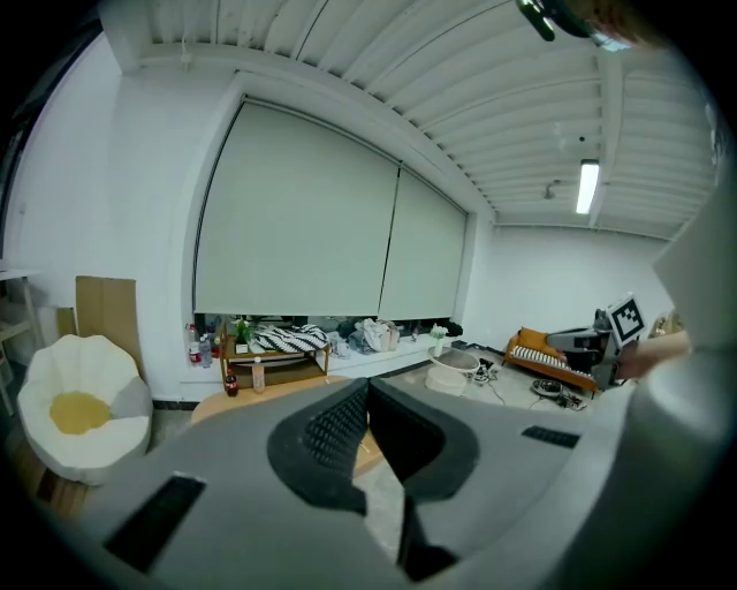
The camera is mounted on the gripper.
Q1. Measure point (328, 187) to point (364, 250), straight line. Report lengths in feet.
A1. 2.3 feet

Q2. Quick one: point (477, 272) nearer the lens than point (364, 250)? Yes or no?
A2. no

Q3. Is point (241, 337) more remote from the camera than point (309, 161)? Yes or no?
A3. no

